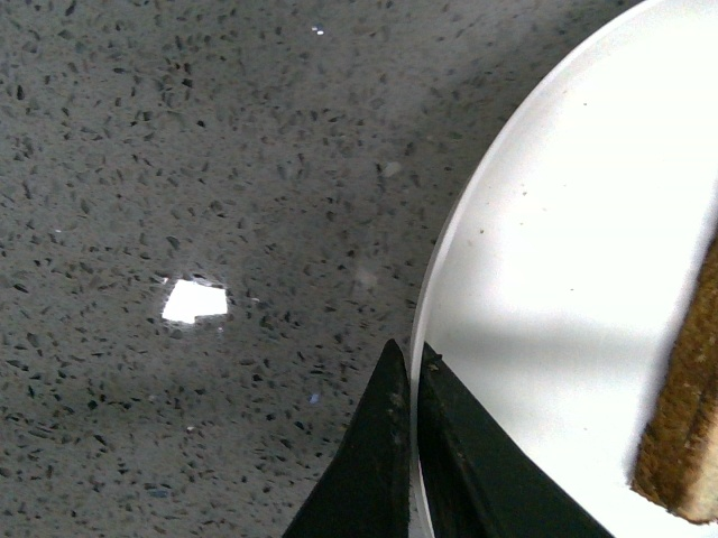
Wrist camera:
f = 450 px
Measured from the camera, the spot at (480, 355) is 11.3 cm away.
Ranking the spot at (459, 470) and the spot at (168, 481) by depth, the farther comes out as the spot at (168, 481).
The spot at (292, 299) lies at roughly 11.2 cm from the camera.
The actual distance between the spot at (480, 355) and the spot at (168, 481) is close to 8.5 cm.
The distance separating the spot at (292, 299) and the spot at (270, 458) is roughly 4.3 cm.
